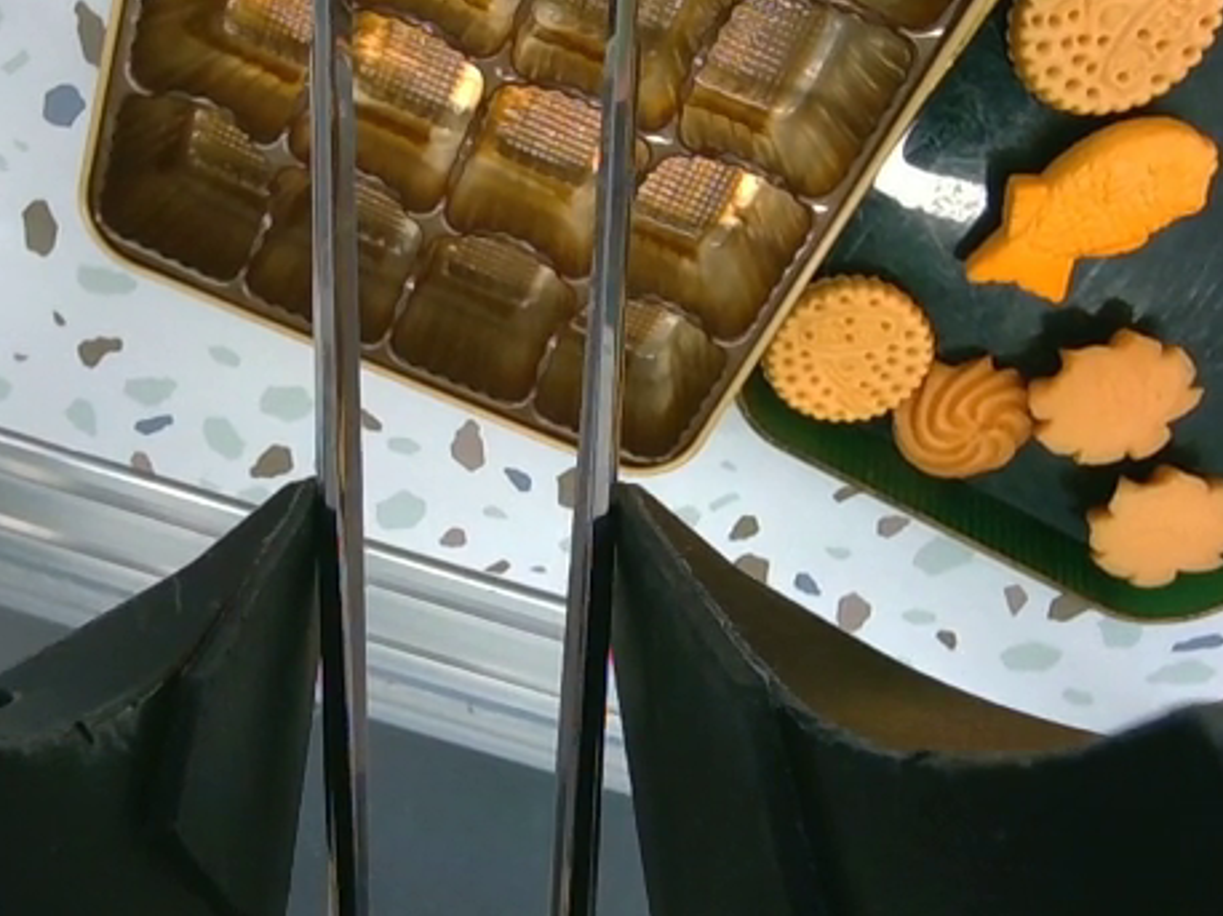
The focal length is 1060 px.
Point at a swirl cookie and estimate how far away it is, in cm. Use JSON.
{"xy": [962, 425], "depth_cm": 31.4}
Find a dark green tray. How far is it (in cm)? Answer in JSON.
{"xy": [1216, 284], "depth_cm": 29.6}
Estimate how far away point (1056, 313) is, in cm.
30.7
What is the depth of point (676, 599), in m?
0.10
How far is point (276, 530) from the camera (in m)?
0.12
